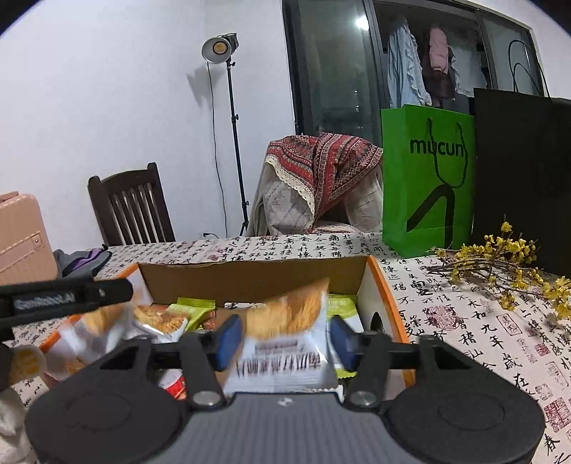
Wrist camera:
The Euclidean distance from the point at 410,314 to the box near 249,277 measures two hundred nine millimetres.
The box near 249,277 appears at a camera distance of three hundred thirty-three millimetres.
Of the green paper bag near 428,178 and the point at 96,135, the camera is farther from the point at 96,135.
As far as I can tell, the dark chair near 131,203 is nine hundred thirty-seven millimetres from the camera.
Of the point at 410,314 and the point at 376,223, the one with the larger depth is the point at 376,223.
The camera sees the point at 385,176 at a depth of four hundred seventy-two millimetres.
Relative to the camera, the point at 120,85 sits at a depth of seven hundred eighty-five millimetres.
The distance from the camera to the point at 452,365 is sixty-eight millimetres.
